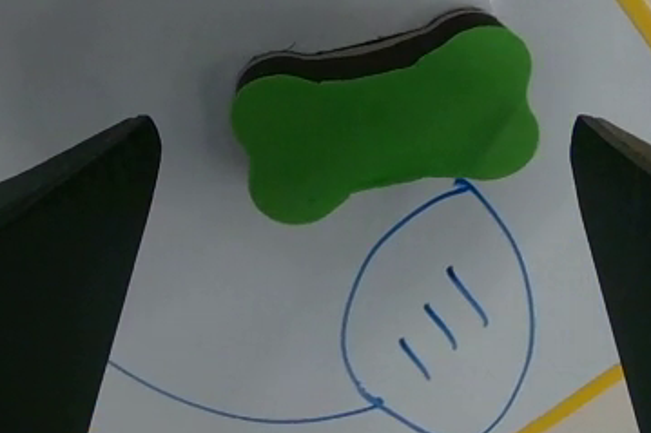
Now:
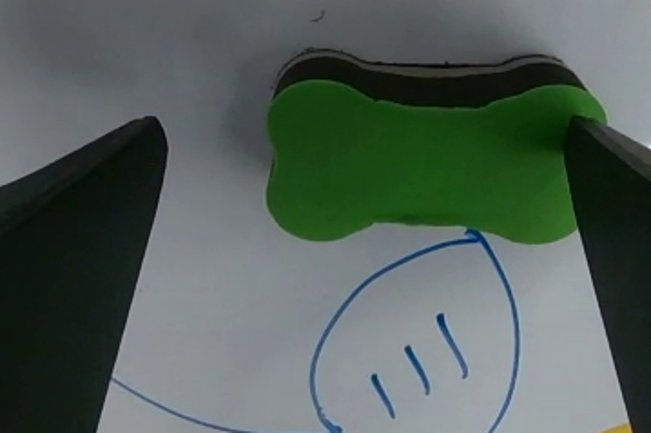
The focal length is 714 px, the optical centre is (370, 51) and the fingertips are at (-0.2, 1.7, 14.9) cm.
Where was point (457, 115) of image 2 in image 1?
[395, 76]
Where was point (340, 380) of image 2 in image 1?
[371, 350]
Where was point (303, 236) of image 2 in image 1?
[291, 221]
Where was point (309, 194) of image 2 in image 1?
[286, 181]
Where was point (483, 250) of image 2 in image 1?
[474, 197]
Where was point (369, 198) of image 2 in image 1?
[341, 172]
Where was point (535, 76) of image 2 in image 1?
[455, 27]
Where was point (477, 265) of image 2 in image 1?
[472, 212]
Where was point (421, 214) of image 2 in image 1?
[393, 175]
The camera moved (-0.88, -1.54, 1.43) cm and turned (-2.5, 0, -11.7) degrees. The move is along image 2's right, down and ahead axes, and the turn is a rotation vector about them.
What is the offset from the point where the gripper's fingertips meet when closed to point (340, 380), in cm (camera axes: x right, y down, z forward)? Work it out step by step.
In image 1: (371, 350)
Lens distortion: small
Corrected for the turn = (371, 350) rotated by (2.5, 0, 11.7) degrees = (314, 308)
Shift in y = 308 - 380 = -72 px
Pixels from centre = 308 - 51 = 257 px
Depth = (focal length * move down - pixels from centre * move ahead) / shift = (714 * (-1.54) - 257 * 1.43) / (-72) = (-1099.56 - 367.51) / (-72) = -1467.07 / (-72) = 20.4 cm
Right of the camera = (x - centre x) * depth / focal length = (340 - 370) * 20.4 / 714 = -0.9 cm
Down from the camera = (y - centre y) * depth / focal length = (380 - 51) * 20.4 / 714 = 9.4 cm
From the fingertips = (right, down, depth) - fingertips = (-0.9, 9.4, 20.4) - (-0.2, 1.7, 14.9) = (-0.7, 7.7, 5.5) cm
If I closed now, would that point be between the fingertips? no
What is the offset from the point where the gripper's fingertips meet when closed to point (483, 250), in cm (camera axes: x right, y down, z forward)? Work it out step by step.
In image 1: (474, 197)
Lens distortion: small
Corrected for the turn = (474, 197) rotated by (2.5, 0, 11.7) degrees = (445, 183)
Shift in y = 183 - 250 = -67 px
Pixels from centre = 183 - 51 = 132 px
Depth = (focal length * move down - pixels from centre * move ahead) / shift = (714 * (-1.54) - 132 * 1.43) / (-67) = (-1099.56 - 188.76) / (-67) = -1288.32 / (-67) = 19.2 cm
Right of the camera = (x - centre x) * depth / focal length = (483 - 370) * 19.2 / 714 = 3.0 cm
Down from the camera = (y - centre y) * depth / focal length = (250 - 51) * 19.2 / 714 = 5.4 cm
From the fingertips = (right, down, depth) - fingertips = (3.0, 5.4, 19.2) - (-0.2, 1.7, 14.9) = (3.2, 3.7, 4.3) cm
If I closed now, would that point be between the fingertips? no
